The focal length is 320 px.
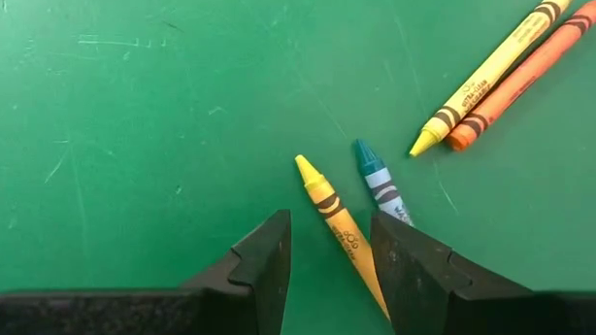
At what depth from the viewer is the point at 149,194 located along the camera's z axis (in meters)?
0.112

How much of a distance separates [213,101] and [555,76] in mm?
138

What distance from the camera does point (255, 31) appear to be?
0.119 m

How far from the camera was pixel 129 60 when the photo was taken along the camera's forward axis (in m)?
0.115

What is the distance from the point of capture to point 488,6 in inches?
4.95

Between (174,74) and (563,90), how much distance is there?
0.154m

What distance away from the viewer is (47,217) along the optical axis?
10.9cm

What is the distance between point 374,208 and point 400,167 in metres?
0.019

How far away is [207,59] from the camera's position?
0.384 ft

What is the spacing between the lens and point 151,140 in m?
0.114

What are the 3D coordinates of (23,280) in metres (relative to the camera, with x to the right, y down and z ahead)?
(-0.093, 0.038, 0.107)

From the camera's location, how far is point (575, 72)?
12.6 centimetres

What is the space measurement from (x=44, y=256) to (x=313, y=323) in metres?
0.096

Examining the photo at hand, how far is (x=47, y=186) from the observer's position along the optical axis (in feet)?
0.362

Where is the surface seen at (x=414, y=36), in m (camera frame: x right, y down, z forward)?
(0.046, -0.052, 0.123)

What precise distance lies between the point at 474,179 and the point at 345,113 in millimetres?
56

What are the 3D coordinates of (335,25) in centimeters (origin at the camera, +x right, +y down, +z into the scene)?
(1.4, -5.5, 12.1)

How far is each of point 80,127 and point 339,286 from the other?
0.358 feet
